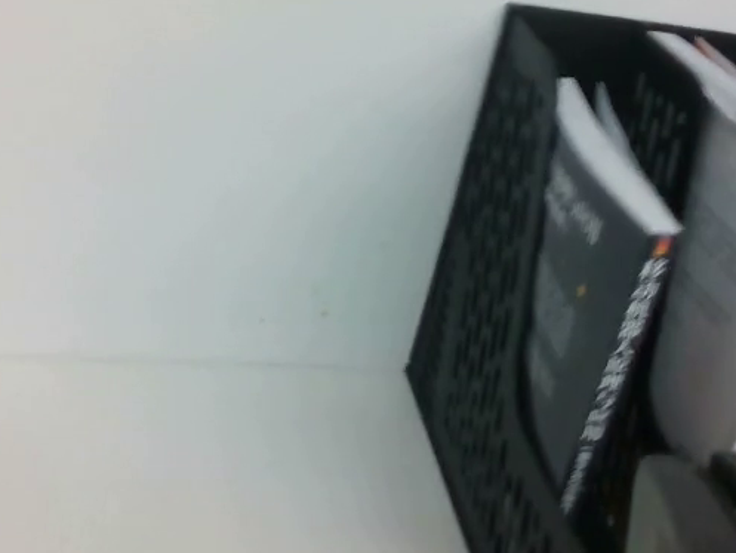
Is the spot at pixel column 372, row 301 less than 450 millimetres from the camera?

No.

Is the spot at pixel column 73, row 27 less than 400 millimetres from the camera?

No.

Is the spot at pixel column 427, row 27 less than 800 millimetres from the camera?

Yes.

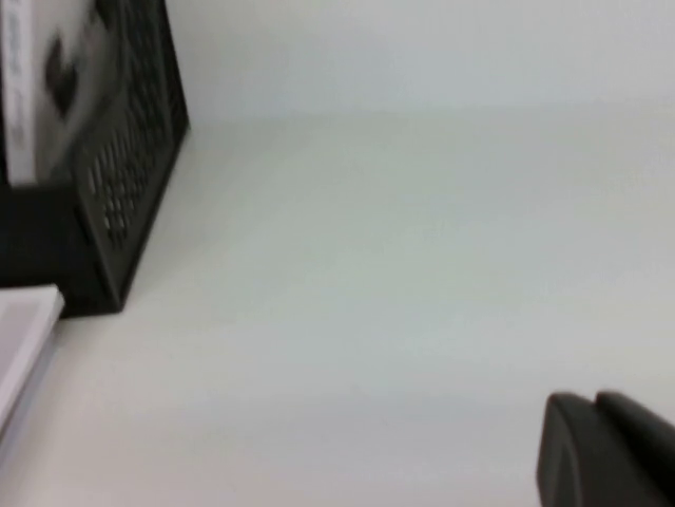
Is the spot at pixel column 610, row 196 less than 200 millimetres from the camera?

No.

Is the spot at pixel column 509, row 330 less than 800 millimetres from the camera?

Yes.

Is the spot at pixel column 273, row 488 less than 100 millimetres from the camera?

No.

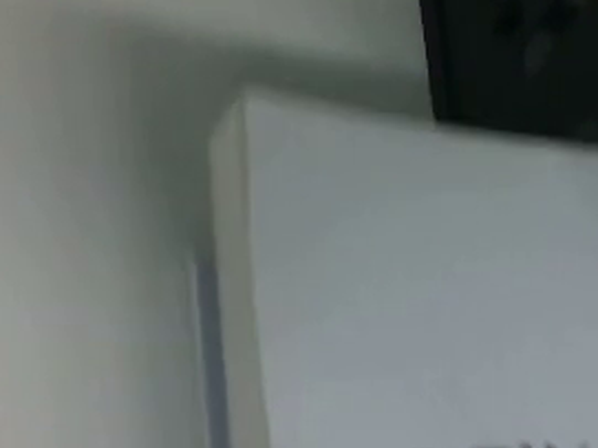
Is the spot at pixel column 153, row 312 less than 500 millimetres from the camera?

Yes.

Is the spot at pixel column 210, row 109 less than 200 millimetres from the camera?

No.

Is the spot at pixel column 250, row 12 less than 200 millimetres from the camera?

No.

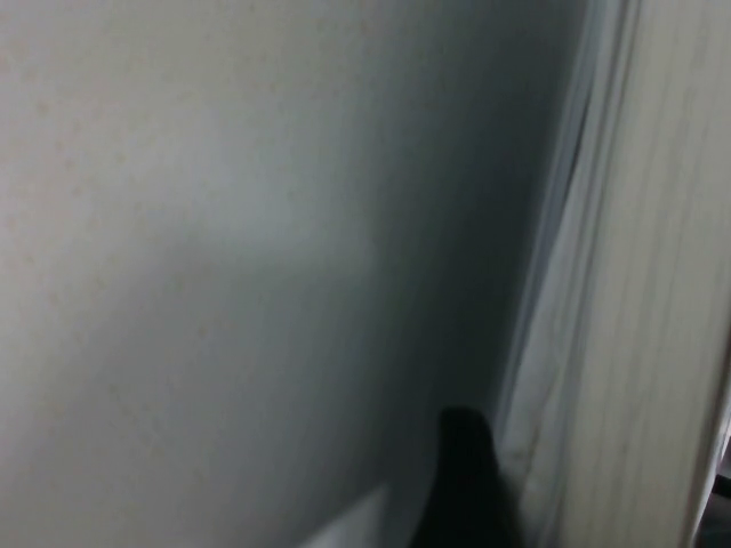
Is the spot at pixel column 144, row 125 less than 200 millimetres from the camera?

Yes.

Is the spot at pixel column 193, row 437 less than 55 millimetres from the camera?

No.

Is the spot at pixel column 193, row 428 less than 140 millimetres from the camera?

Yes.

